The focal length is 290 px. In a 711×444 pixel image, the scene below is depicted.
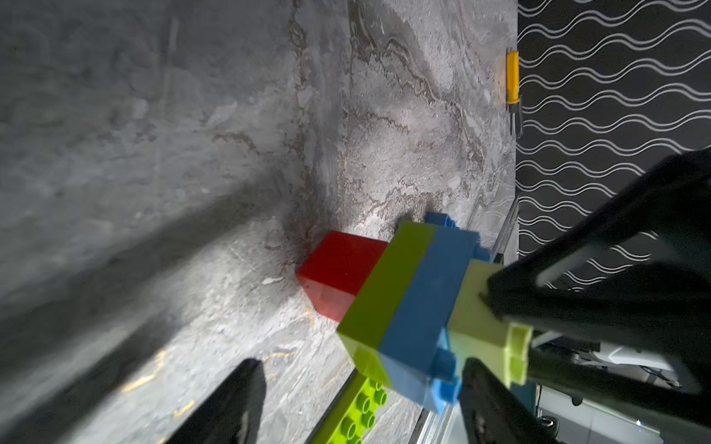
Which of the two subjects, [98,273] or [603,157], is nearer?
[98,273]

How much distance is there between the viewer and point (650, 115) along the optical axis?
0.475 metres

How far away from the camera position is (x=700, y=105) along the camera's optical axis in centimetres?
43.5

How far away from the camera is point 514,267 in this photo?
0.352ft

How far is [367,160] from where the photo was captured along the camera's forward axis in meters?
0.185

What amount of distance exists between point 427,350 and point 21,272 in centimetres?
11.4

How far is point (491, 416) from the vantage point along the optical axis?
0.253 feet

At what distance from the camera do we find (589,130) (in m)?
0.537

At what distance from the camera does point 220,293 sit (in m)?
0.117

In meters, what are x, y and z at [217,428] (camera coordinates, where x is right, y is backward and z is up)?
(-0.033, -0.071, -0.046)

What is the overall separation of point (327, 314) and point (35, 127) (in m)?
0.126

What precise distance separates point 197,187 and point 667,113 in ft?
2.291

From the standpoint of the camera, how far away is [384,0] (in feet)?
0.597

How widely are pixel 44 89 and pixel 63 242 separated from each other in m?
0.037

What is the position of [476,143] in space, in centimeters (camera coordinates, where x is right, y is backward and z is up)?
(15.7, -36.8, 9.6)

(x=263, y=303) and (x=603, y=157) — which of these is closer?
(x=263, y=303)

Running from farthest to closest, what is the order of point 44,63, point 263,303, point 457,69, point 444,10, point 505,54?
point 505,54 > point 457,69 > point 444,10 > point 263,303 > point 44,63

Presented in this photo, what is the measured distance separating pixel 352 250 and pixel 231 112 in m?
0.078

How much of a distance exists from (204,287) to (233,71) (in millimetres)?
78

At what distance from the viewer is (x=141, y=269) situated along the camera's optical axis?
0.095 metres

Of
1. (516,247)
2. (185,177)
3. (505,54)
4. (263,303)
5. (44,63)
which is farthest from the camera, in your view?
(516,247)

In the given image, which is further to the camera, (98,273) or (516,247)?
(516,247)

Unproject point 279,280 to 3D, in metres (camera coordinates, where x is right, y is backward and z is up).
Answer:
(-0.036, -0.140, -0.026)
